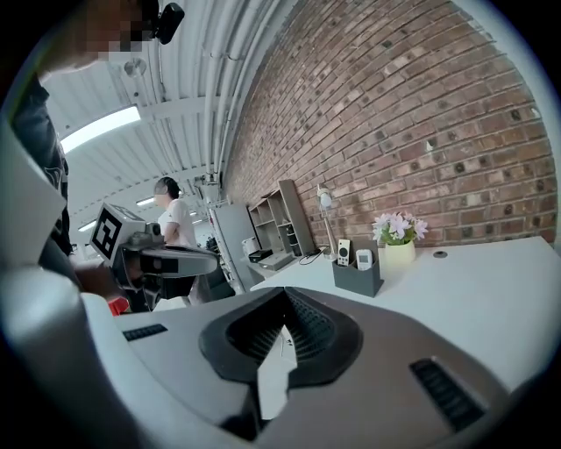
the remote control at <344, 253> z distance from camera = 44.4 centimetres.
estimated depth of the spot at pixel <354, 190> = 64.5 centimetres.
viewer distance to the spot at pixel <333, 166> = 69.9 centimetres.
